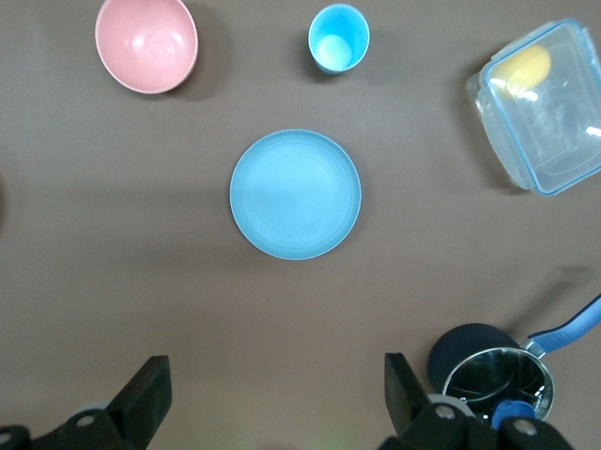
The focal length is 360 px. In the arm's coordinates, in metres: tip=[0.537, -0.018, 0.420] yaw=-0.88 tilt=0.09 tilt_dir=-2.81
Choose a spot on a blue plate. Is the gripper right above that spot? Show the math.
Blue plate: pixel (295, 187)
Spot straight below the gripper: (301, 211)
Gap right in the image ≈ -0.009 m
Gap up in the image ≈ 0.036 m
Image right, in the arm's axes = (cos(yaw), sin(yaw)) = (cos(-0.88), sin(-0.88)) = (0.637, -0.771)
Image up, in the arm's axes = (-sin(yaw), cos(yaw)) = (0.771, 0.637)
Move = gap right × image right + gap up × image up = -0.009 × (0.637, -0.771) + 0.036 × (0.771, 0.637) = (0.022, 0.030) m
Goal = tip + move = (0.537, -0.018) + (0.022, 0.030) = (0.559, 0.012) m
Length of the move = √(0.022² + 0.030²) = 0.037 m
Lined up (within 0.02 m)? 0.037 ≥ 0.02, so no
